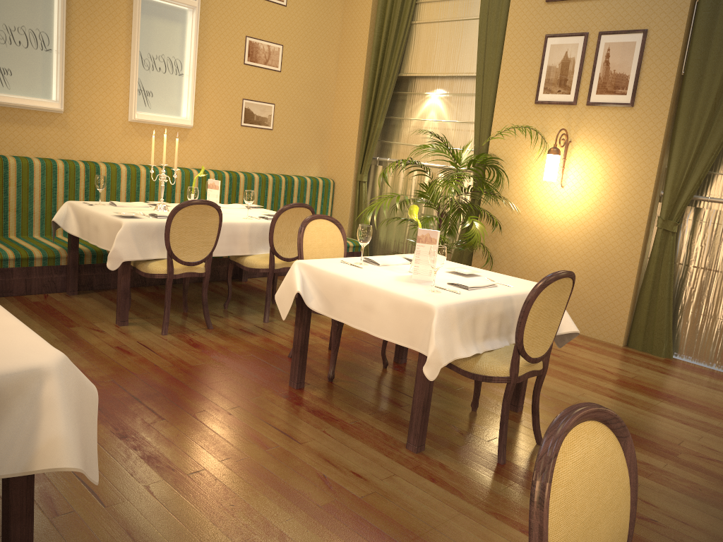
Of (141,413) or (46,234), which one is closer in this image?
(141,413)

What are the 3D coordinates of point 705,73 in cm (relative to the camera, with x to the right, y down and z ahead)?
(267, -154, 486)

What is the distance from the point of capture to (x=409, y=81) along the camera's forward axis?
23.6 feet

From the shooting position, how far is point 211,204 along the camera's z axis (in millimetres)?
4307

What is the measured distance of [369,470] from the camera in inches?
110

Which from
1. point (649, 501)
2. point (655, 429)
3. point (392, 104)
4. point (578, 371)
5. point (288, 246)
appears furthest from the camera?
point (392, 104)

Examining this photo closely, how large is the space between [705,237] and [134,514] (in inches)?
185

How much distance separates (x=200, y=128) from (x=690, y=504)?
5.51m

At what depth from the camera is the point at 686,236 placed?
5173 mm

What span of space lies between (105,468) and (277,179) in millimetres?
4967

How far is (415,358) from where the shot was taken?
14.6 ft

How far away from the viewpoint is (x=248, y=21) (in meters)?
6.69

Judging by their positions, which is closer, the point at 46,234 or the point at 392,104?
the point at 46,234

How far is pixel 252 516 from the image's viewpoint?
2.36 metres

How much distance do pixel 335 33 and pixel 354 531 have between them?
254 inches

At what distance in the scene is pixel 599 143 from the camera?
5.45 m

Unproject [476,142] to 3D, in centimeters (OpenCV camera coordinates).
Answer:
(117, -130, 636)

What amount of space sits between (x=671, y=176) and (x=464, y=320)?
121 inches

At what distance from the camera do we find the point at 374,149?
7423 mm

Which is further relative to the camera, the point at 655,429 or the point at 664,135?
the point at 664,135

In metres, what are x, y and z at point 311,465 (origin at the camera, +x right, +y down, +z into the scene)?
(-0.22, 0.87, 2.79)

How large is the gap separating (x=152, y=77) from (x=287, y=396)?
4056mm

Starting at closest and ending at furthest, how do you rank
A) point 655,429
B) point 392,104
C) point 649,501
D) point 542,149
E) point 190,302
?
point 649,501 → point 655,429 → point 190,302 → point 542,149 → point 392,104
